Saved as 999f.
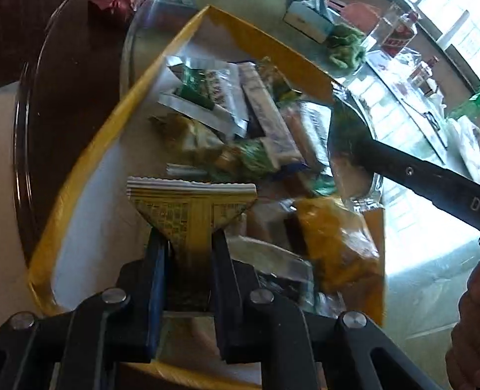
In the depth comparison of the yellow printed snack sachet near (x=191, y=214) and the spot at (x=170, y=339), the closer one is the yellow printed snack sachet near (x=191, y=214).
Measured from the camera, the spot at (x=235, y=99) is 9.1 inches away.
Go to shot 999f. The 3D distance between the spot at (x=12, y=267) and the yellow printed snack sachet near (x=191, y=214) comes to 37.4 inches.
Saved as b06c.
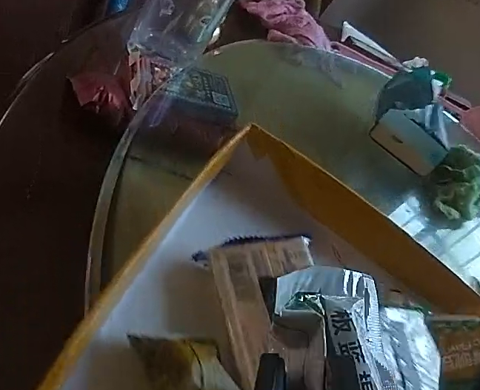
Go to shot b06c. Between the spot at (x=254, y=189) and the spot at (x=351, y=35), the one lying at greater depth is the spot at (x=351, y=35).
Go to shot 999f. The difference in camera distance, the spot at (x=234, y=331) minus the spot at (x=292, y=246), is -5.6 inches.
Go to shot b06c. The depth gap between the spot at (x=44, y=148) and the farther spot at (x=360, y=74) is 12.9 inches.
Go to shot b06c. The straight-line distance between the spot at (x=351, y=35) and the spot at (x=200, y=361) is 29.2 inches.
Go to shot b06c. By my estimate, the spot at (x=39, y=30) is 43.2 inches from the camera.
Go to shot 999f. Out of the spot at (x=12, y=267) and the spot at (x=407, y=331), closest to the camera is the spot at (x=407, y=331).
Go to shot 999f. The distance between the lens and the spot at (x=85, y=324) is 2.4 inches.
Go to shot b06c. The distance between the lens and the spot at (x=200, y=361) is 7.1 inches.
